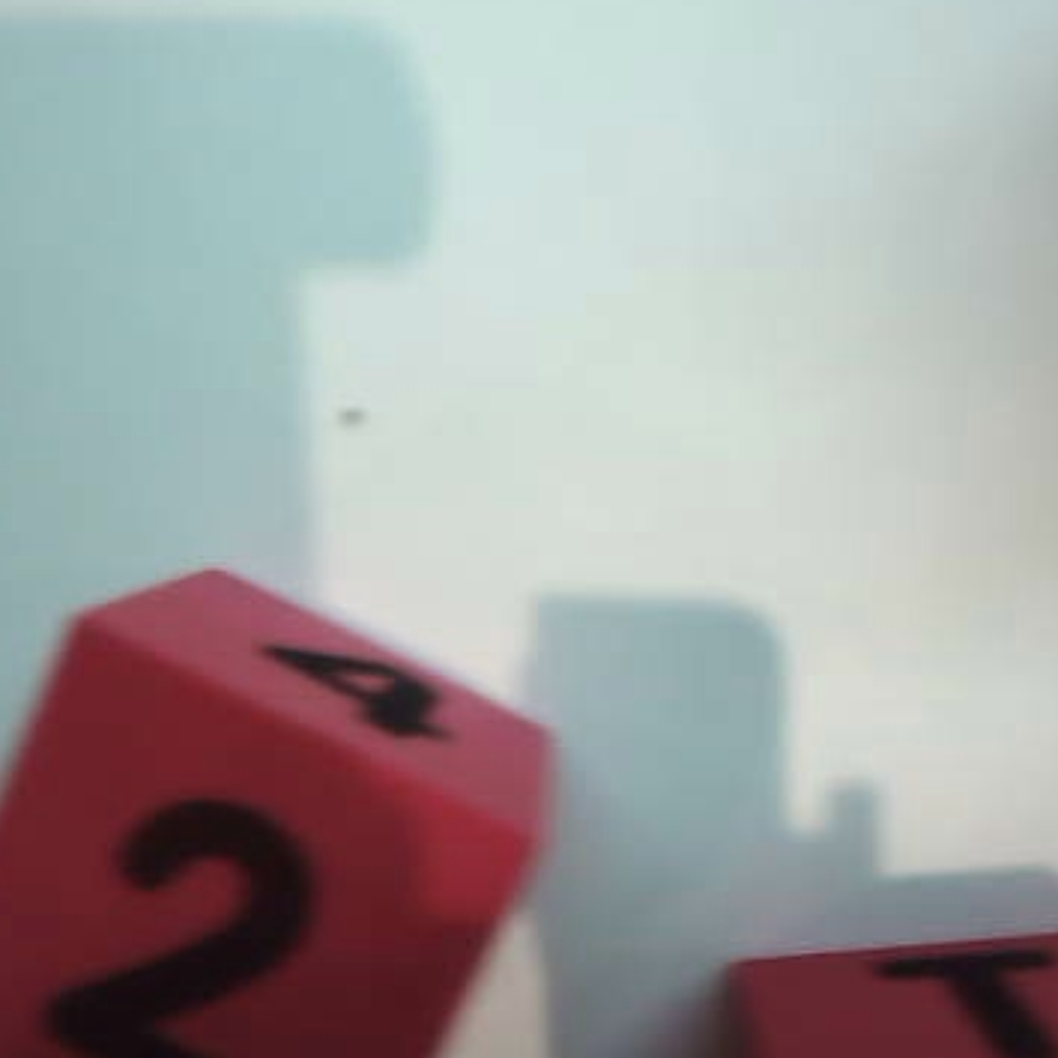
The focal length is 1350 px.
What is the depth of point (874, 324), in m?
0.169
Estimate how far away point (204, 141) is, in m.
0.176
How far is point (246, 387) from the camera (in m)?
0.179
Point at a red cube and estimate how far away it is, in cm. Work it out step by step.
Location: (222, 913)
Opposite edges: (4, 785), (457, 1008)
Apparent span = √((457 - 4)² + (1008 - 785)²) = 505 px
Physical span ≈ 5.0 cm
Depth = focal length × physical span / apparent span = 1350 × 5.0 / 505 = 13.4 cm
